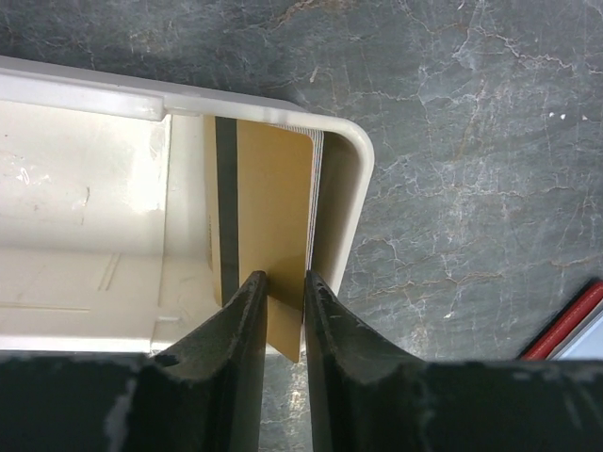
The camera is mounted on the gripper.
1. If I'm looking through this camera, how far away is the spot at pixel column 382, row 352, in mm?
It's about 77 millimetres away.
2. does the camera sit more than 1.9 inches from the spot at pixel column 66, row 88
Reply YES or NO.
YES
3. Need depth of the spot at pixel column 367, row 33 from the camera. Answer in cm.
Around 17.7 centimetres.
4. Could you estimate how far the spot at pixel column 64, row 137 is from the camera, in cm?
Approximately 16.7 centimetres.
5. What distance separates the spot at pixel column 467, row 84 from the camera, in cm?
Roughly 19.7 centimetres.
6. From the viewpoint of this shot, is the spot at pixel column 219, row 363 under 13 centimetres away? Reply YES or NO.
YES
